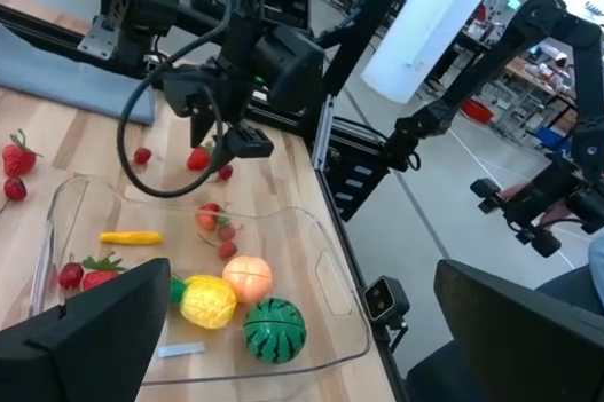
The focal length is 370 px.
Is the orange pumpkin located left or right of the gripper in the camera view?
left

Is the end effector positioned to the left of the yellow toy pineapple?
no

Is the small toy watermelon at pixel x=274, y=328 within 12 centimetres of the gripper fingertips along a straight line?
no

